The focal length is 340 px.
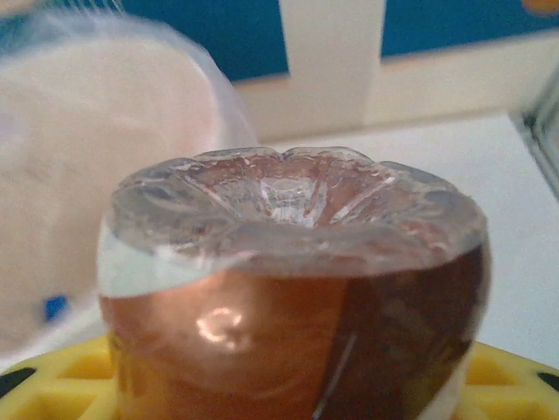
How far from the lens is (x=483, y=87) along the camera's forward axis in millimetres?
516

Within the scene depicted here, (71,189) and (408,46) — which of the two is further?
(408,46)

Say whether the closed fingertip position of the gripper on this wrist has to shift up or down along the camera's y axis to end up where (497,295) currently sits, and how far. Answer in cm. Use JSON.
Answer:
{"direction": "down", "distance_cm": 6.9}

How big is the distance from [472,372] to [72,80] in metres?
0.352

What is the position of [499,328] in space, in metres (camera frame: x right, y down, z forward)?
(0.253, 0.135, 0.389)

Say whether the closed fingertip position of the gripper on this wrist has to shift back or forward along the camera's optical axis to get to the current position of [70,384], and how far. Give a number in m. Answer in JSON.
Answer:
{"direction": "back", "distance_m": 0.036}

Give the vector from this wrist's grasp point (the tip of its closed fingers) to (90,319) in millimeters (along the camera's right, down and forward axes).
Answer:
(-85, 15, 59)

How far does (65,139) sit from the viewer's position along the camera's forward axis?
34.0 cm

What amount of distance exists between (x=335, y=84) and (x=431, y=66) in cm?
13.6

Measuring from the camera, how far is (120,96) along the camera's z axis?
1.045ft

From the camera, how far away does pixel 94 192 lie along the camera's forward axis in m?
0.390

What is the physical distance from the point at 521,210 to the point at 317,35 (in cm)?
35.8

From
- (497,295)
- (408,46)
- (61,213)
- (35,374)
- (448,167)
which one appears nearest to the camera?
(35,374)

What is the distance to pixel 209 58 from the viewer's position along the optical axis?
246mm

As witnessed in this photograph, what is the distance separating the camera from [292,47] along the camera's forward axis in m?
0.448

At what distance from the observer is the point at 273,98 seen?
20.30 inches

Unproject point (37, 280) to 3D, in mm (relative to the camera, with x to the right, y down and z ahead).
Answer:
(-246, 72, 349)

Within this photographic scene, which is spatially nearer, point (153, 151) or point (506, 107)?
point (153, 151)

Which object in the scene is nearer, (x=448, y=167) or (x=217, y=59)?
(x=217, y=59)

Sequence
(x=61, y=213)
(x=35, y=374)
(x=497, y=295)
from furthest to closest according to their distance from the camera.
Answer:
1. (x=497, y=295)
2. (x=61, y=213)
3. (x=35, y=374)

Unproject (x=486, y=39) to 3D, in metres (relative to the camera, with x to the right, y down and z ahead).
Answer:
(0.278, -0.226, 0.451)

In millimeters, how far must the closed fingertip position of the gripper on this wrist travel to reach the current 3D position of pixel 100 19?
292

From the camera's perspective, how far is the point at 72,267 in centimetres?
38.0

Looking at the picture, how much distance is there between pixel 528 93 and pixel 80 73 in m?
0.613

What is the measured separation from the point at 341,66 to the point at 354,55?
0.070 ft

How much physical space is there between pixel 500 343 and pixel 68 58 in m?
0.517

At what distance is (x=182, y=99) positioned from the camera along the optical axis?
28.5 centimetres
